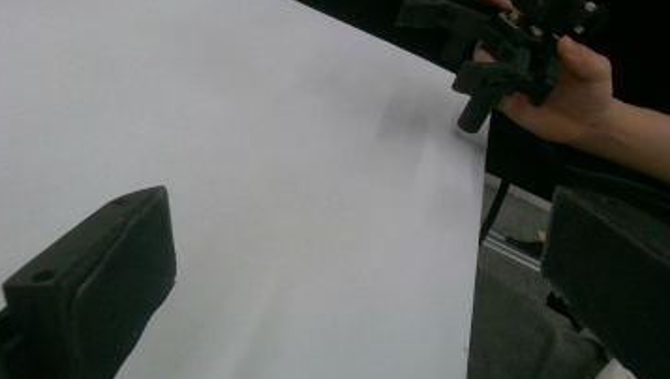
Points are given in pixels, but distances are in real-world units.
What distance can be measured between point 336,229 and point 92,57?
0.24 meters

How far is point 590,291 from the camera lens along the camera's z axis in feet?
0.26

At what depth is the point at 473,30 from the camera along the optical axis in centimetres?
36.1

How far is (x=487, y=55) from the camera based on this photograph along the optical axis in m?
0.36

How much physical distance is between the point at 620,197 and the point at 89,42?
0.52 meters

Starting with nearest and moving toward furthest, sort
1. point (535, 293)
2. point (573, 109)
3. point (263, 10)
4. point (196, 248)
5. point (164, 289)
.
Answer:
point (164, 289), point (196, 248), point (573, 109), point (263, 10), point (535, 293)

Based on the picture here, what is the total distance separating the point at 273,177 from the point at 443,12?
212 millimetres

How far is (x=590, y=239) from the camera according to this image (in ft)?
0.26

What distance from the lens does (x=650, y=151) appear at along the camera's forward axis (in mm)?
397

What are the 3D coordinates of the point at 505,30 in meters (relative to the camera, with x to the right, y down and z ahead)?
(0.142, -0.133, 0.342)

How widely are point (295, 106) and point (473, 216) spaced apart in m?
0.18

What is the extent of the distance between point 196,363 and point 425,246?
175 millimetres

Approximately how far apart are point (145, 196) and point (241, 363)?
0.14m

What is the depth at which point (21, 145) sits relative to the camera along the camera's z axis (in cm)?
23.7

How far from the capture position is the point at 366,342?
227 mm

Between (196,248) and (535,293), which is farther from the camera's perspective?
(535,293)

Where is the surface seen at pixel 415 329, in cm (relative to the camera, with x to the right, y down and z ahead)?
(4.7, 8.2, 24.5)

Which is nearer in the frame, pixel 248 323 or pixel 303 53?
pixel 248 323

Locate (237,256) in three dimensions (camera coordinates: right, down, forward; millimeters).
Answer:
(-57, 39, 237)

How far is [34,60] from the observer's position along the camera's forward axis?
0.960 ft

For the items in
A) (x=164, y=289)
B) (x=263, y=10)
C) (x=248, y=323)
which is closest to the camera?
(x=164, y=289)

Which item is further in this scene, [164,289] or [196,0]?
[196,0]

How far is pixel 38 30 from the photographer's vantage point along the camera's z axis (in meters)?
0.32
